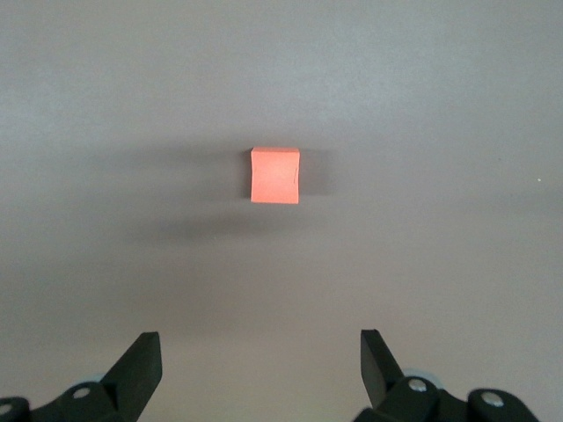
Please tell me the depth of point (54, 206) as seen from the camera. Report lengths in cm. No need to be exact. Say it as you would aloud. forty-eight centimetres
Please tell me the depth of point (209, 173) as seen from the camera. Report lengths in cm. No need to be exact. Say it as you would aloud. forty-seven centimetres
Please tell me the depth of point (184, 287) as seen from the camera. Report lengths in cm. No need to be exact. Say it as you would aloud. fifty-two centimetres
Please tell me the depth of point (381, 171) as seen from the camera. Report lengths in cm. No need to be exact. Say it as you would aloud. forty-seven centimetres
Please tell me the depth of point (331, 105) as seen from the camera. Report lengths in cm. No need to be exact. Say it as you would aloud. forty-four centimetres
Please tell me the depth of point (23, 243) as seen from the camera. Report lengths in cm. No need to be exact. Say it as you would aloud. fifty centimetres
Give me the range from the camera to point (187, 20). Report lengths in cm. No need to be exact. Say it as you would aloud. forty-two centimetres
